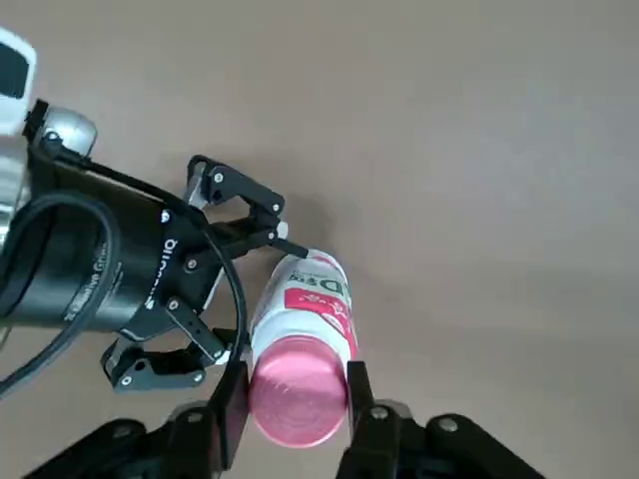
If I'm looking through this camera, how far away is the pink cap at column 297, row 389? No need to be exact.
150mm.
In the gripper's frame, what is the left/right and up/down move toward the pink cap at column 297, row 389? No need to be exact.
1mm to the left / 2mm down.
